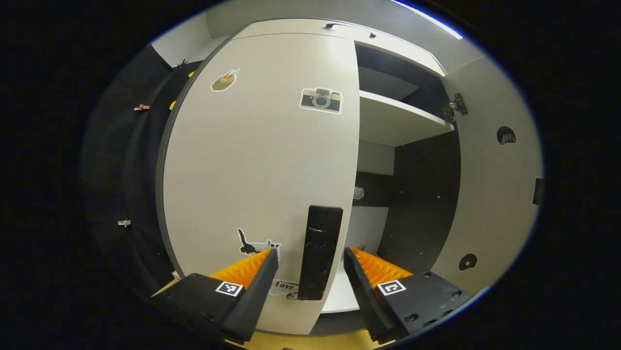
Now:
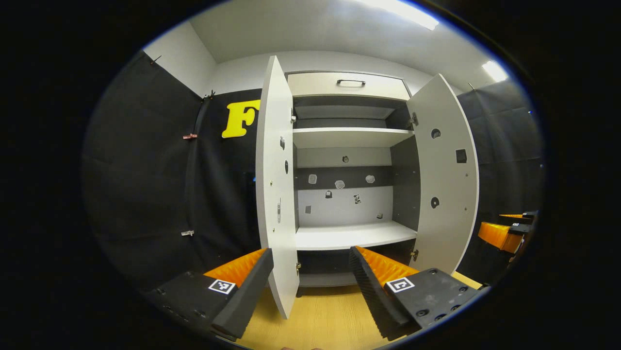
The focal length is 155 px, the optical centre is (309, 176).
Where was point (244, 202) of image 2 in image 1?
hidden
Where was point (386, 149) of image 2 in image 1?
[389, 149]
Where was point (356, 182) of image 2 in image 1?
hidden
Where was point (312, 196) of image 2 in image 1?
hidden
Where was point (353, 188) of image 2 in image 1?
hidden
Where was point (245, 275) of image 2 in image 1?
on the gripper
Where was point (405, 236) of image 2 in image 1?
hidden
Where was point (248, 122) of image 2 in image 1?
hidden
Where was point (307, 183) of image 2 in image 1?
hidden
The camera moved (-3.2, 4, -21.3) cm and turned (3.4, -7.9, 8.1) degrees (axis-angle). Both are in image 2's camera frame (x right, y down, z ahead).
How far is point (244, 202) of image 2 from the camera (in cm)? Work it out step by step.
In image 1: hidden, so can't triangulate
Depth ≈ 79.9 cm
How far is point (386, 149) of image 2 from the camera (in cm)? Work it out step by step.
In image 1: (389, 149)
Lens distortion: too large to triangulate
Depth ≈ 74.6 cm
